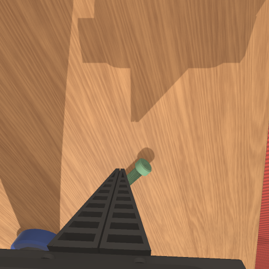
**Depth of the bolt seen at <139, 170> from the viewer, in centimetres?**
14.7 centimetres.

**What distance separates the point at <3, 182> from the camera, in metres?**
0.188 metres.

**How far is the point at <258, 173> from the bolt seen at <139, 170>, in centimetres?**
14.4 centimetres.

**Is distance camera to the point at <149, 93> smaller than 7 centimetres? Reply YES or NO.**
NO.

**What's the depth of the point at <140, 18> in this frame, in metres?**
0.105 metres.

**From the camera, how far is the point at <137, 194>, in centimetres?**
18.7 centimetres.

